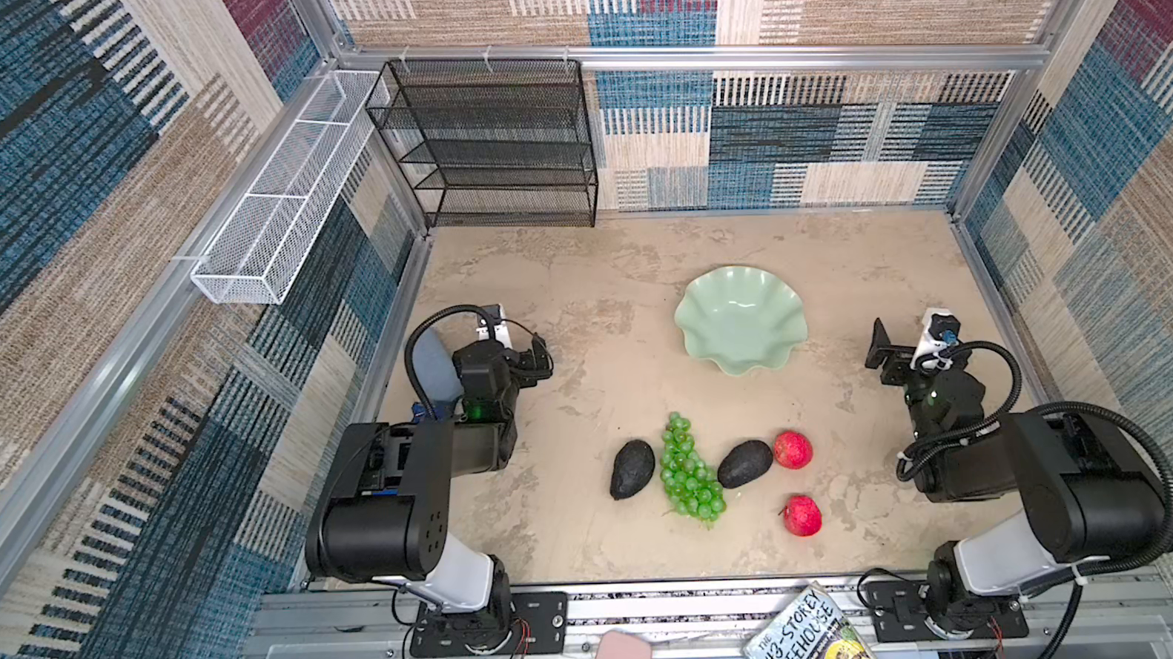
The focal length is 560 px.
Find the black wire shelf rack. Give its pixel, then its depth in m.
(480, 142), 1.125 m
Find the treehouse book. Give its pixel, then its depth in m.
(810, 648), 0.709 m
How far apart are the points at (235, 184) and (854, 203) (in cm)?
112.3
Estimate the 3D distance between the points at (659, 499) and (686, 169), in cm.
65.7
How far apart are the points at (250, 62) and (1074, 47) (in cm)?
124.8
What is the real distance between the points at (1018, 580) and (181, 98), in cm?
107.2
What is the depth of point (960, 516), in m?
0.835
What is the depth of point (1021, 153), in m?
1.056
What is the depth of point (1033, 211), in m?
1.029
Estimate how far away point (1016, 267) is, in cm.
108.4
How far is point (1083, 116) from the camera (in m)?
0.897
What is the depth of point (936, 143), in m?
1.148
